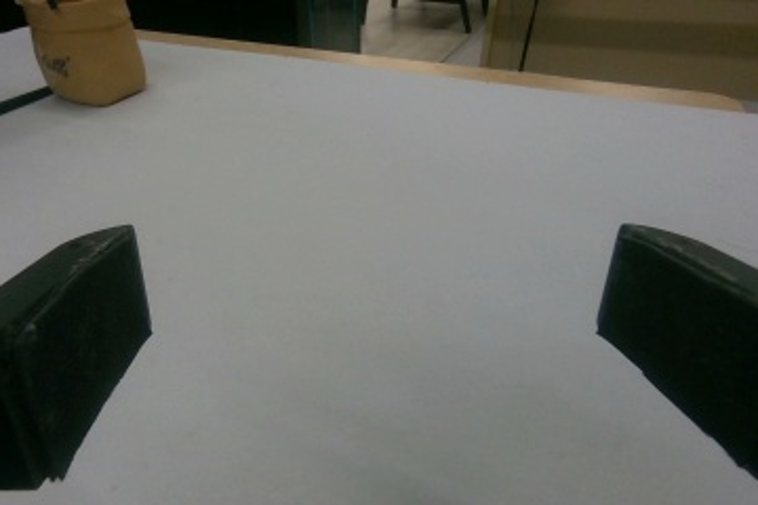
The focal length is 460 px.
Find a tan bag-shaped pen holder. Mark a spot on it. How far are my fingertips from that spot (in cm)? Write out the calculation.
Where the fingertips would meet: pixel (376, 279), depth ≈ 11.2 cm
Tan bag-shaped pen holder: pixel (89, 55), depth ≈ 35.1 cm
Forward = object depth - fingertip depth = 35.1 - 11.2 = 23.9 cm
Right of the fingertips ≈ -20.3 cm
Down from the fingertips ≈ -15.9 cm
Total distance = √(forward² + right² + down²) = √(23.9² + (-20.3)² + (-15.9)²) = 35.2 cm
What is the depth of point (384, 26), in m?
3.356
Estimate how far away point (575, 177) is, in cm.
26.6
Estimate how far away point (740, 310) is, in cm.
6.4
